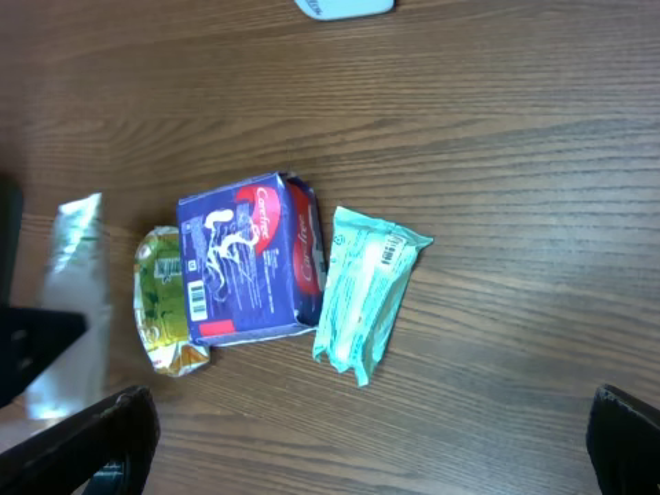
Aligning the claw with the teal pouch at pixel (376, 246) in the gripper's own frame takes 0.3 cm right and 7.6 cm down.
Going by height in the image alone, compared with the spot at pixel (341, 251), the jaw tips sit lower.
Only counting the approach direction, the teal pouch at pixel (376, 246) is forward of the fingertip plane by 24.8 cm.
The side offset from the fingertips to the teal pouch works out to 0.3 cm right.
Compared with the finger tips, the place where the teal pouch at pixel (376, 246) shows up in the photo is higher.
